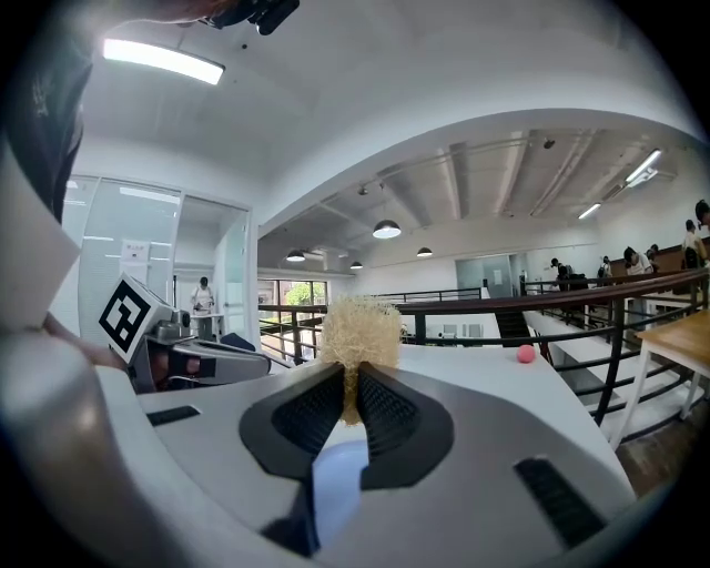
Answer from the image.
> Camera-to-sponge @ column 357, row 330 range? I need it in m. Just the number.
0.113
> How do the spot at pixel column 328, row 320 and the spot at pixel column 423, row 169 compare, which is closer to the camera?
spot at pixel column 328, row 320
> depth check: the spot at pixel column 376, row 308 vs the spot at pixel column 459, row 376, which is farther
spot at pixel column 459, row 376
> As seen in the photo, which lies farther from the camera: the spot at pixel column 407, row 345 or the spot at pixel column 462, row 198?
spot at pixel column 462, row 198
> Let me know the depth of the spot at pixel column 253, row 327. I need it in m. Just the number.
2.069
> What's the as-the-crow-flies distance from the spot at pixel column 376, row 308 to the sponge @ column 357, row 330? I need it in m. Just the number.
0.020
